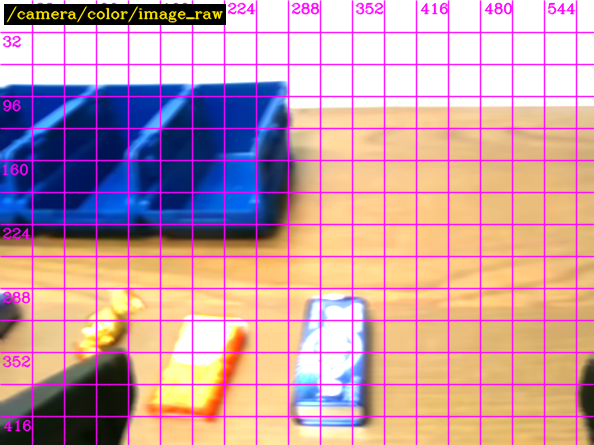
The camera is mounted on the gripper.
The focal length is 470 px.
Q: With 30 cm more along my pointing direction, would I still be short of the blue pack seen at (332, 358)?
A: No.
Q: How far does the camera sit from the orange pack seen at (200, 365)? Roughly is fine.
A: It's roughly 28 cm from the lens.
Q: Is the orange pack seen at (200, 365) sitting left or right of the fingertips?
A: That's left.
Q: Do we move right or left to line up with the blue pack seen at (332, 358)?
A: Left for the blue pack seen at (332, 358).
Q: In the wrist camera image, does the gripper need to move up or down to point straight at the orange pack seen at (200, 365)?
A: Go down to aim at the orange pack seen at (200, 365).
